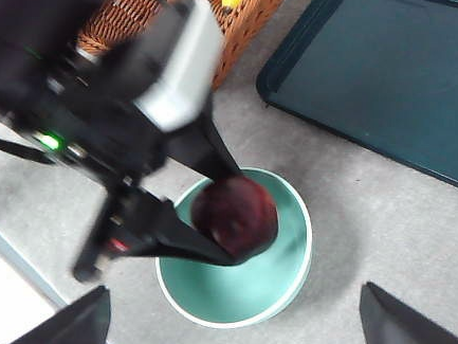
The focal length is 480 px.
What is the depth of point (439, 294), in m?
0.329
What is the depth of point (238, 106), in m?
0.465
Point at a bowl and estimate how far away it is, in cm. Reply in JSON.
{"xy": [237, 287], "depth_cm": 38.3}
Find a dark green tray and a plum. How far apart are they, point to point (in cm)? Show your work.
Dark green tray: at (417, 80), depth ≈ 40.2 cm
Plum: at (236, 216), depth ≈ 27.7 cm
Offset in the image plane ≈ 18.5 cm
Depth offset = 40.2 - 27.7 = 12.5 cm
Distance = sqrt(offset in the image plane^2 + depth offset^2) = sqrt(18.5^2 + 12.5^2) = 22.3 cm
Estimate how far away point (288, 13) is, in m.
0.493
